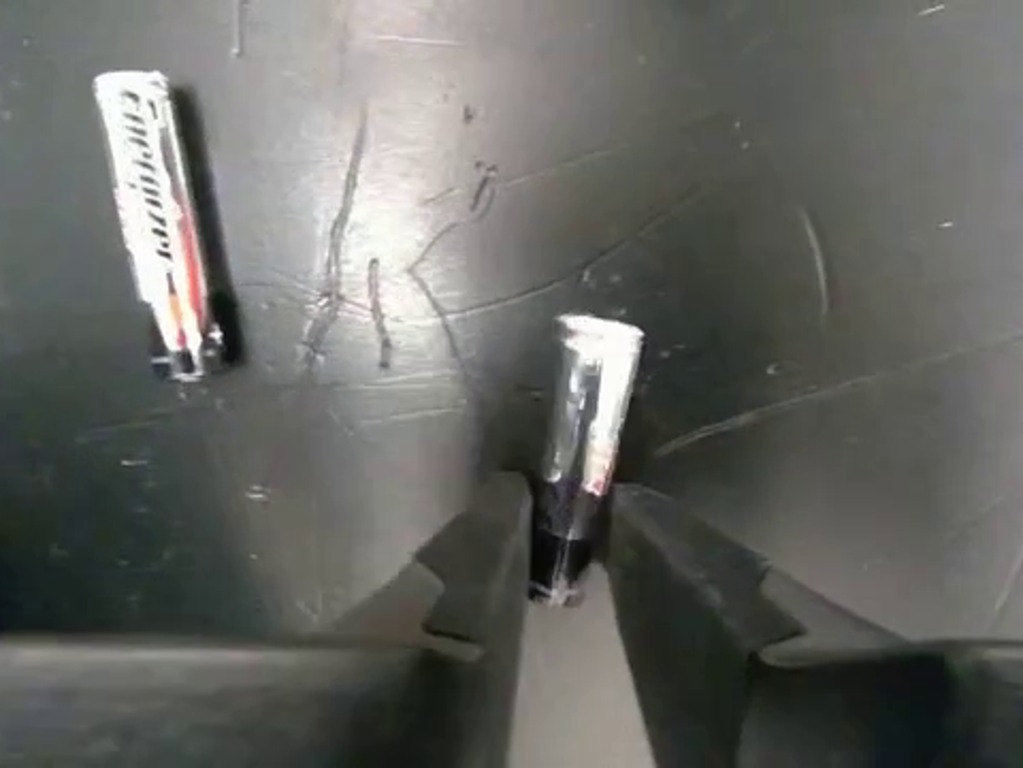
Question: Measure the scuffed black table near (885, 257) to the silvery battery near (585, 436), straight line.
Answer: 45mm

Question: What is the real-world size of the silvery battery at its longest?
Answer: 41mm

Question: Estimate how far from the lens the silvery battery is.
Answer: 94mm

